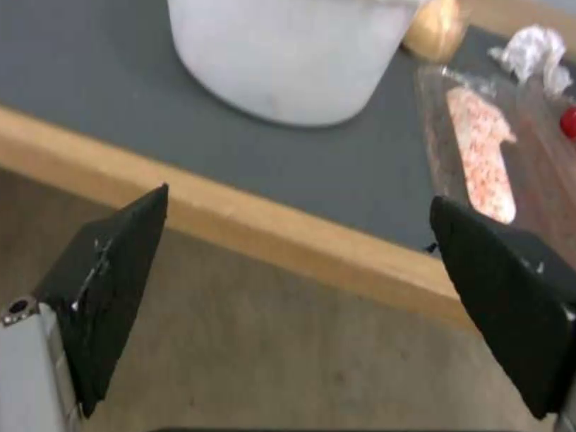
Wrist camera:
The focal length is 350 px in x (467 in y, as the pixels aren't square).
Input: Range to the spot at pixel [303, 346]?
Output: 1.106 meters
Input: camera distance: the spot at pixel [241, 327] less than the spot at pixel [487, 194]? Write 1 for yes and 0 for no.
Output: 0
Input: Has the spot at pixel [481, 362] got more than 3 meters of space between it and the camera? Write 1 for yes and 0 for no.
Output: 0
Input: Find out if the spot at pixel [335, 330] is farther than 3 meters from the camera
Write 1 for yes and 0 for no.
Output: 0
